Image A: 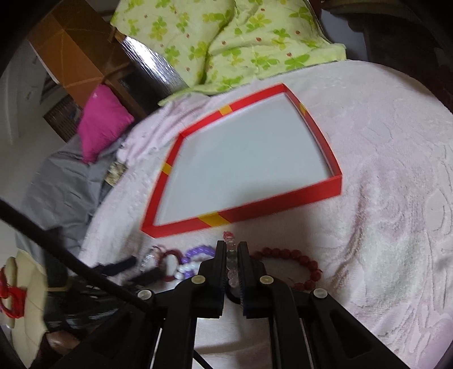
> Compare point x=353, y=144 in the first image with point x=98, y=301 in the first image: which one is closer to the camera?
point x=98, y=301 in the first image
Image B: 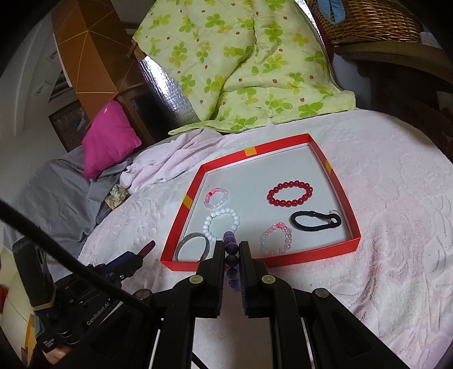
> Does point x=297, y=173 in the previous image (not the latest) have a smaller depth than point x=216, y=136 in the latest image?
Yes
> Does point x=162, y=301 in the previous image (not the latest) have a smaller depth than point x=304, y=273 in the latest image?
Yes
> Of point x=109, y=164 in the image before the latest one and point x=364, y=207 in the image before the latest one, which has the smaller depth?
point x=364, y=207 in the image before the latest one
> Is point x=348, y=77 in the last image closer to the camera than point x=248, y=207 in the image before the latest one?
No
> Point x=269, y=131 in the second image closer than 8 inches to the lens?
No
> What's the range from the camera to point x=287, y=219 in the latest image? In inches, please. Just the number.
9.1
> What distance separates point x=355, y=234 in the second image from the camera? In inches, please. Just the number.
6.1
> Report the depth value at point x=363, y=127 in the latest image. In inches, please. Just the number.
12.9
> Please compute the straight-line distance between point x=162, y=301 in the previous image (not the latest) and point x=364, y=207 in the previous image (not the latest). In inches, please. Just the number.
6.8
